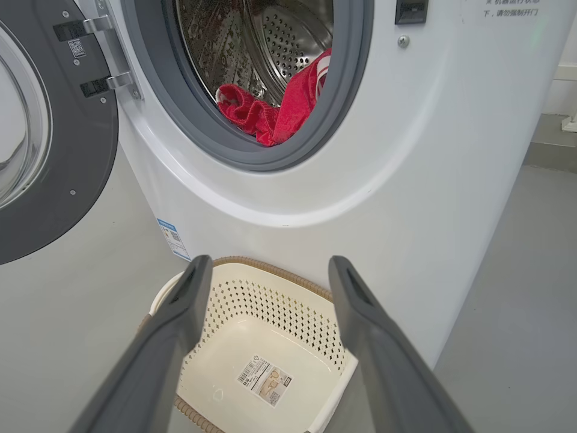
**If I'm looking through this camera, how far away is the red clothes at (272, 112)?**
About 17.6 in from the camera.

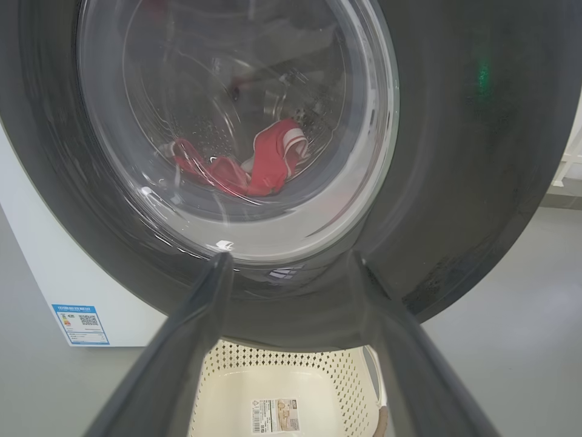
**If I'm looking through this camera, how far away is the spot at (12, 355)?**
About 21.0 in from the camera.

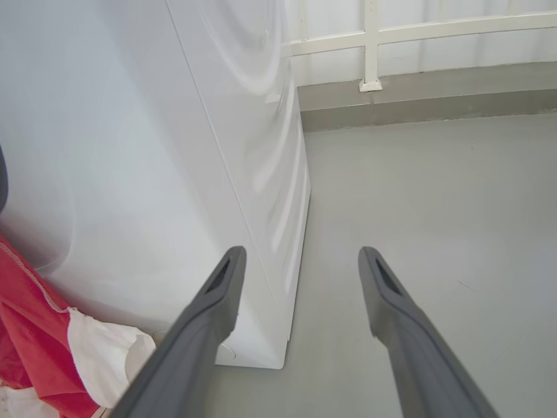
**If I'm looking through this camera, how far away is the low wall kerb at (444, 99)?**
About 31.8 in from the camera.

